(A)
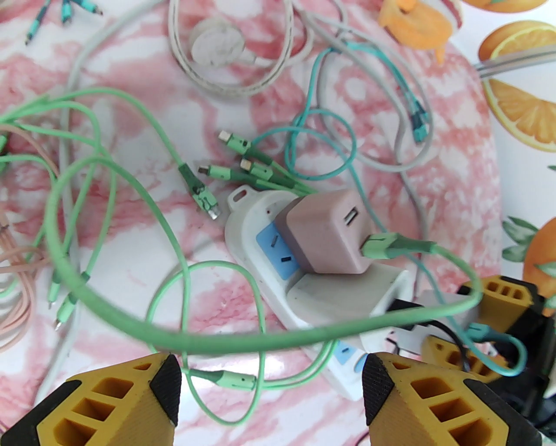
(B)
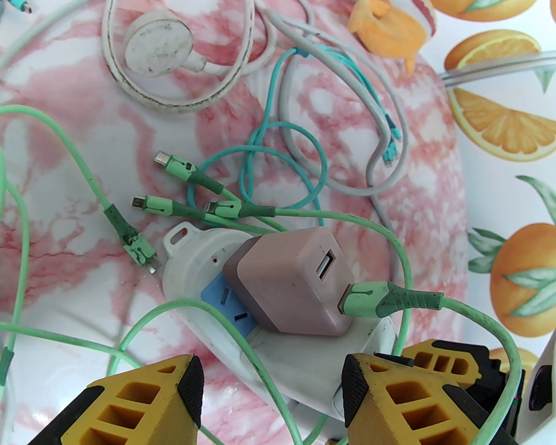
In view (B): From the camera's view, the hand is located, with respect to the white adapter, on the right.
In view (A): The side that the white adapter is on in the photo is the right.
